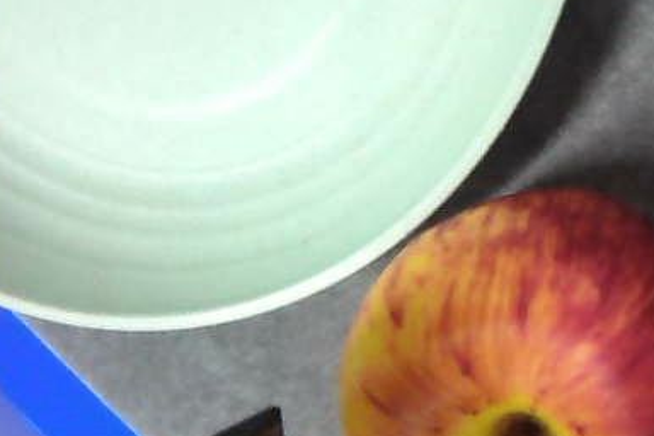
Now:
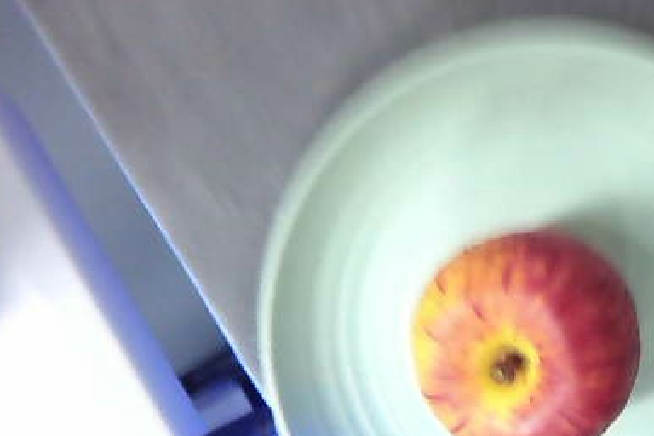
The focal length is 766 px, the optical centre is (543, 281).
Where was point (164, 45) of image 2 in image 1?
out of view
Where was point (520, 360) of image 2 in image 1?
moved
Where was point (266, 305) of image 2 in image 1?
out of view
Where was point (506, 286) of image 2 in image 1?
moved
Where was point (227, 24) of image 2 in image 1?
out of view
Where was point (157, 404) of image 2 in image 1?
out of view
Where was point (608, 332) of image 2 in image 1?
moved
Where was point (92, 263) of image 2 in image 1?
out of view
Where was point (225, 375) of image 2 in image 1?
out of view
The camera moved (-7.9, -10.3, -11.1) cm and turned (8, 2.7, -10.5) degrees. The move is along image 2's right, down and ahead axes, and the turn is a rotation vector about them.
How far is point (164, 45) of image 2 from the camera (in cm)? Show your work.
Match in image 1: out of view, so can't triangulate
Depth by eye ≈ 29.4 cm
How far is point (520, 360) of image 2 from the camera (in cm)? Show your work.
Match in image 1: it moved, so can't triangulate
Depth by eye ≈ 22.2 cm
